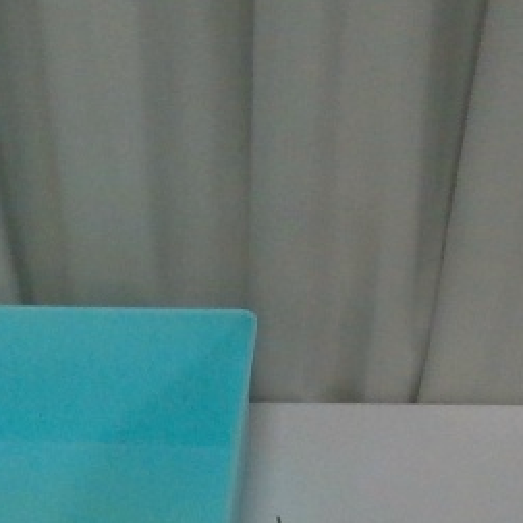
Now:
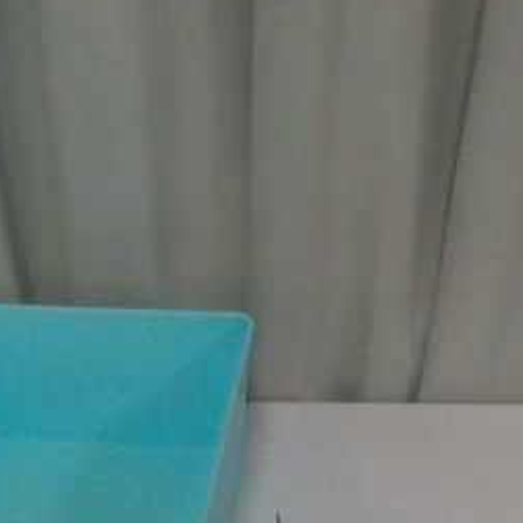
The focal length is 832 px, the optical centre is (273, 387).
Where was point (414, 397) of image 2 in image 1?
[415, 397]
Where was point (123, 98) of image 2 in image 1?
[123, 99]
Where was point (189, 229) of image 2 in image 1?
[190, 230]
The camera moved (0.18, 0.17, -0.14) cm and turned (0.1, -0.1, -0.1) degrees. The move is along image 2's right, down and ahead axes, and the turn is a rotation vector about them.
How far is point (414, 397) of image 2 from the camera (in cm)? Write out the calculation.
Match in image 1: (415, 397)
Lens distortion: small
Without the rotation = (415, 397) rotated by (-0.1, 0.1, 0.1) degrees = (416, 399)
Disparity in x = 416 - 414 = 2 px, too small to triangulate
Estimated depth: about 61.7 cm
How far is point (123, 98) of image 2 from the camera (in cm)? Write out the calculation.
Match in image 1: (123, 99)
Lens distortion: small
Without the rotation = (123, 99) rotated by (-0.1, 0.1, 0.1) degrees = (125, 100)
Disparity in x = 125 - 123 = 2 px, too small to triangulate
Estimated depth: about 48.6 cm
